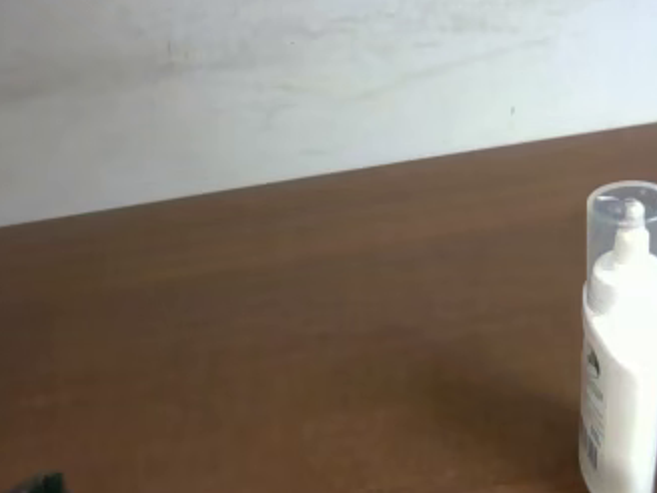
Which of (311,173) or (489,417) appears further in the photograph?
(311,173)

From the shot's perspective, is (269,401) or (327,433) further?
(269,401)

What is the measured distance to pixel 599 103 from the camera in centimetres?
59.7

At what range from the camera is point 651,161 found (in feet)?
1.75

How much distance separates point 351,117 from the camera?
610mm

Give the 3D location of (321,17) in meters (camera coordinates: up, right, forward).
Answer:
(0.196, -0.004, 0.568)

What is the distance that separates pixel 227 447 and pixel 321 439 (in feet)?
0.17

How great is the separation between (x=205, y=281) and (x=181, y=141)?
18.2 cm

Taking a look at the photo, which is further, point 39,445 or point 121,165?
point 121,165

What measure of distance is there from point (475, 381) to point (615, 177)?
0.27 m

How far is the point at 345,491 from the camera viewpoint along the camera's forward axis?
0.30 m

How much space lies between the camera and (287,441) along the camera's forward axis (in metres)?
0.34

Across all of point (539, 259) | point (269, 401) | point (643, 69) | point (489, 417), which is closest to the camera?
point (489, 417)

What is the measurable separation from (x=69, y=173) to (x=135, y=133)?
79 mm

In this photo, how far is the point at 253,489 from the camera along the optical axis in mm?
318

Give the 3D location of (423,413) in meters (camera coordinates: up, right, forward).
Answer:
(-0.089, 0.051, 0.338)

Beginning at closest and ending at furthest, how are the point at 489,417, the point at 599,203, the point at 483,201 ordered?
the point at 599,203 < the point at 489,417 < the point at 483,201

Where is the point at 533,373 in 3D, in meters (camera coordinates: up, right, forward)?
(-0.070, 0.113, 0.346)

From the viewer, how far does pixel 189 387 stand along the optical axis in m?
0.40

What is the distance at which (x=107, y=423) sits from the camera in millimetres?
382

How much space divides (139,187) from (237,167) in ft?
0.32

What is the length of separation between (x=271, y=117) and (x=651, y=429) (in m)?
0.46

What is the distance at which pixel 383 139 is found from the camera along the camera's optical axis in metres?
0.62
